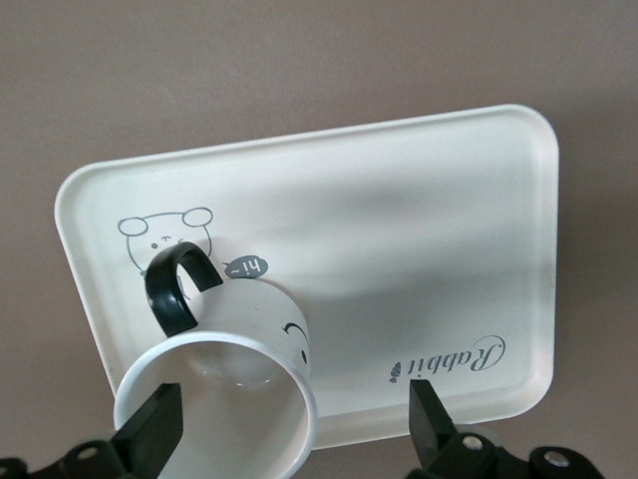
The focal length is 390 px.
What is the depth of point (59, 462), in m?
0.100
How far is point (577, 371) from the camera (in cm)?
29.1
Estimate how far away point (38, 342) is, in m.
0.259
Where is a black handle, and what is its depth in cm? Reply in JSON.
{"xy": [166, 299], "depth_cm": 18.0}
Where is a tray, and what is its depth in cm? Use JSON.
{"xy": [406, 232], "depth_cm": 25.3}
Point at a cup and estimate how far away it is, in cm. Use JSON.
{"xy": [237, 358], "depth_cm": 27.0}
